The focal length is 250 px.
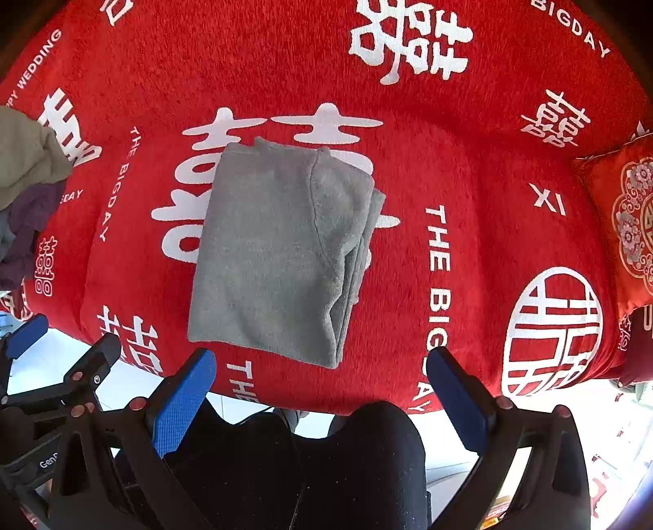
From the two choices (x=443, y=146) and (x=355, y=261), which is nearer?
(x=355, y=261)

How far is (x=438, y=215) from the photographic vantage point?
1.104 feet

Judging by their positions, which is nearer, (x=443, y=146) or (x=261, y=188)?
(x=261, y=188)

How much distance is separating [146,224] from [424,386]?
20.80 inches

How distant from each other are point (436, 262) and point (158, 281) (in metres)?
0.42

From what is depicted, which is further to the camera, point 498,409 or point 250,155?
point 250,155

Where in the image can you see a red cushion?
(625, 220)

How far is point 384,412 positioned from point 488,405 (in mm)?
281

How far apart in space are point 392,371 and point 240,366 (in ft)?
0.70

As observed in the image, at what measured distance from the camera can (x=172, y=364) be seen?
1.150ft

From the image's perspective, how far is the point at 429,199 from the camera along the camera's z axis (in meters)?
0.34

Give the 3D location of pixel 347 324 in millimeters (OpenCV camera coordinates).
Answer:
(32, 57, 293)

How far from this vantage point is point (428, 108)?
33.2 cm

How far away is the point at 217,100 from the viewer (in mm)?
350

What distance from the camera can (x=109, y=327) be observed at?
0.36 m

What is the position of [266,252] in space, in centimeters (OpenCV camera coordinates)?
(-6.1, -2.7, 28.0)

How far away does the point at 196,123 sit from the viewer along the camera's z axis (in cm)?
39.3

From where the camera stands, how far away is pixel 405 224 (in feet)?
1.09
